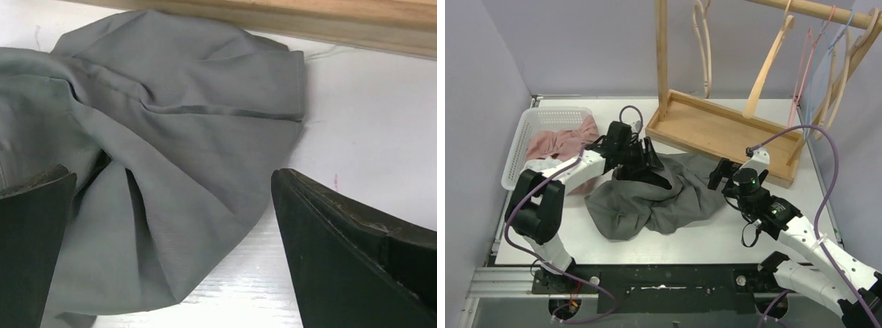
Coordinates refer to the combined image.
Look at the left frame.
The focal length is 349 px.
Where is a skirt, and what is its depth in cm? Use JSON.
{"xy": [161, 151], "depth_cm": 28.3}
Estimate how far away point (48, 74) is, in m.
0.301
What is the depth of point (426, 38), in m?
0.243
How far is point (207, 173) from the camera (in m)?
0.276
